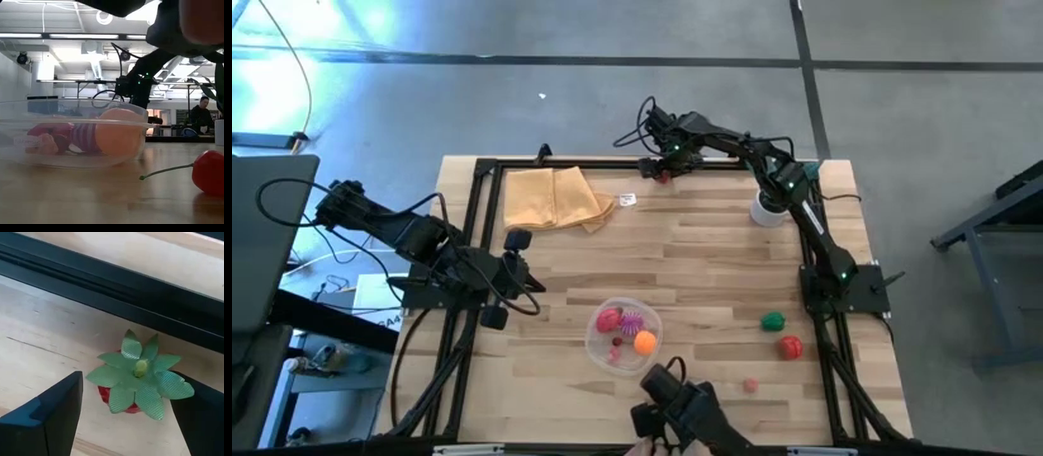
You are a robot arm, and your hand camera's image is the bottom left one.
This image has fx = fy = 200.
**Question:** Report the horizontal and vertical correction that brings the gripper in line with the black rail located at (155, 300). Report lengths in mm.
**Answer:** right 12 / up 41

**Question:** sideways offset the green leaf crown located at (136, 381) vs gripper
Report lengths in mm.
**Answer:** right 1

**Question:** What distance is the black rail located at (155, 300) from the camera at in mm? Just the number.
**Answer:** 99

